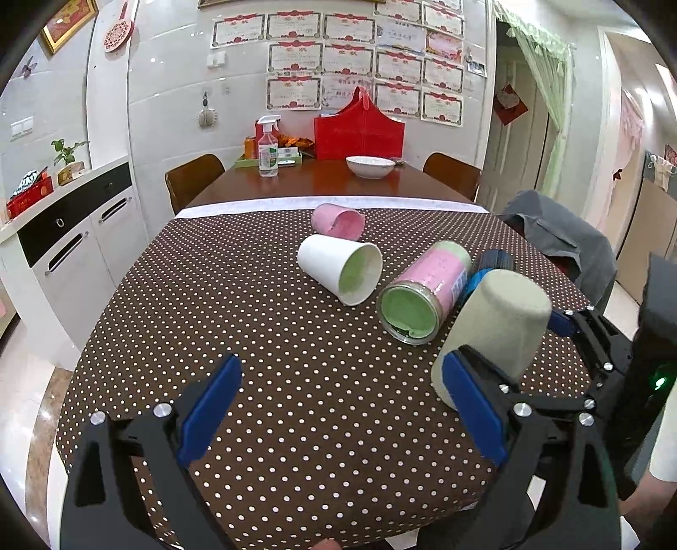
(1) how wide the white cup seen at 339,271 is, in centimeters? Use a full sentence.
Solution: From the image, the width of the white cup seen at 339,271 is estimated at 6.4 cm.
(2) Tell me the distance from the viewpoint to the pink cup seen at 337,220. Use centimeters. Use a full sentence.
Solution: The depth at the pink cup seen at 337,220 is 40.9 cm.
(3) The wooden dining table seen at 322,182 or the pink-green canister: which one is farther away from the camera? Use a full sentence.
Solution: Comparing the wooden dining table with the pink-green canister, the object at greater depth is the wooden dining table.
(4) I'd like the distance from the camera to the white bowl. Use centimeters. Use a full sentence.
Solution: From where the picture was taken, the white bowl is about 77.5 cm away.
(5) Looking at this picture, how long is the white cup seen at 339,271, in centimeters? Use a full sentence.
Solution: Lengthwise, the white cup seen at 339,271 comes in at around 10.2 cm.
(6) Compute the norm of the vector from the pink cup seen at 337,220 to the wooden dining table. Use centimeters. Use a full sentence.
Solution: distance from the pink cup seen at 337,220 to the wooden dining table is roughly 39.6 cm
